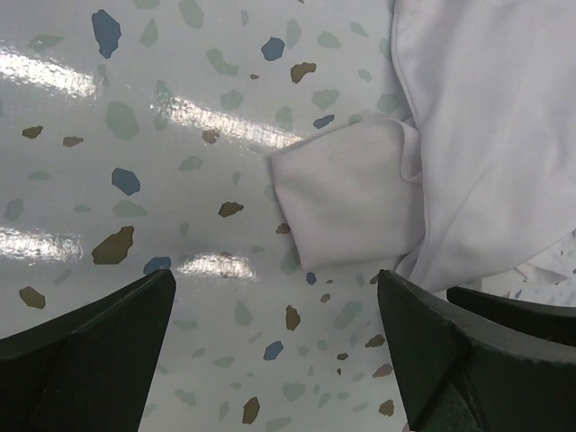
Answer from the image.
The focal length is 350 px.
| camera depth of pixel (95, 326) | 3.5 inches. |
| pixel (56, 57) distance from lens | 6.5 inches. |
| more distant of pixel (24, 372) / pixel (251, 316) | Pixel (251, 316). |
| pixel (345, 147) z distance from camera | 9.5 inches. |
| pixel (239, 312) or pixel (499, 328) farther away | Pixel (239, 312). |
